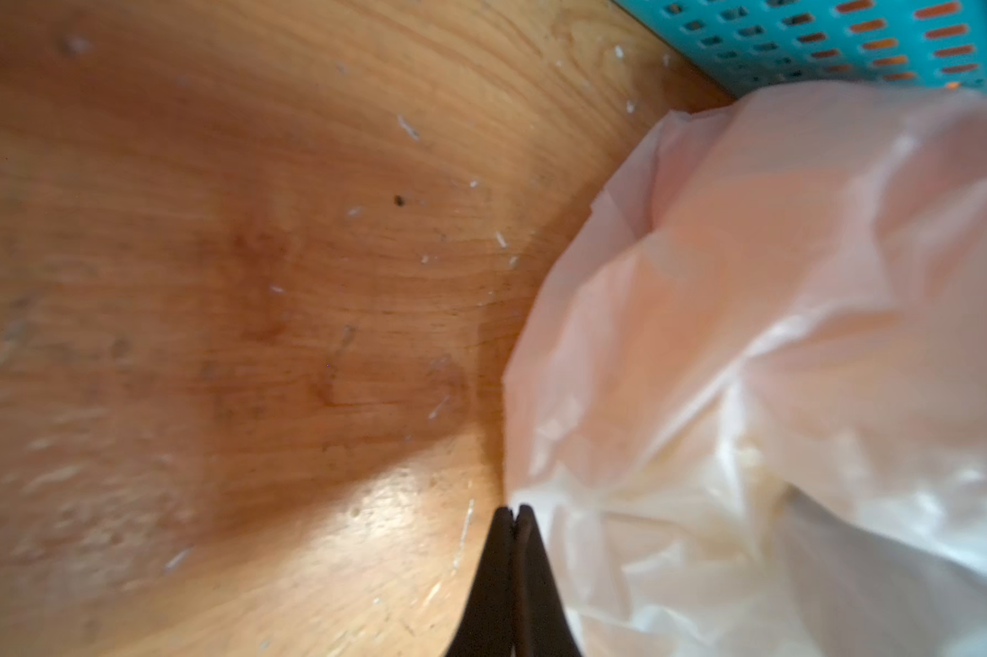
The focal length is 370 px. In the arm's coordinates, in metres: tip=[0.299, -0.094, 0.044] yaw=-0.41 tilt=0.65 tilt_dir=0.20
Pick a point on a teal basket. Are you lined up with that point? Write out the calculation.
Teal basket: at (758, 41)
Going straight down, the gripper lands at: (456, 472)
Error right in the image: about 0.094 m
Error up in the image: about 0.132 m
Image right, in the arm's axes = (cos(yaw), sin(yaw)) = (cos(-0.41), sin(-0.41)) = (0.917, -0.399)
Image up, in the arm's axes = (-sin(yaw), cos(yaw)) = (0.399, 0.917)
Move = error right * image right + error up * image up = 0.094 * (0.917, -0.399) + 0.132 * (0.399, 0.917) = (0.139, 0.084) m
Goal = tip + move = (0.299, -0.094) + (0.139, 0.084) = (0.438, -0.010) m
Distance to move = sqrt(0.139^2 + 0.084^2) = 0.162 m
Lined up (within 0.02 m)? 0.162 >= 0.02, so no
